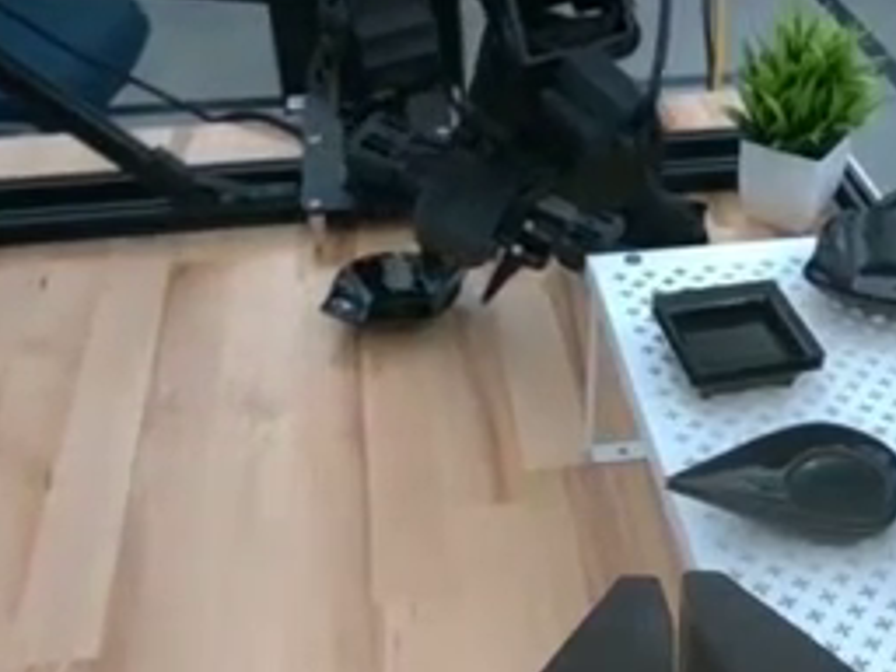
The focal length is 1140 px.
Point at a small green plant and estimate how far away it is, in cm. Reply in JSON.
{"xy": [806, 68], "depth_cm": 81.1}
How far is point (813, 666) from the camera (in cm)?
8.3
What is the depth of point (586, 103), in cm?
61.4
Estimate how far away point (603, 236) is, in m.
0.70
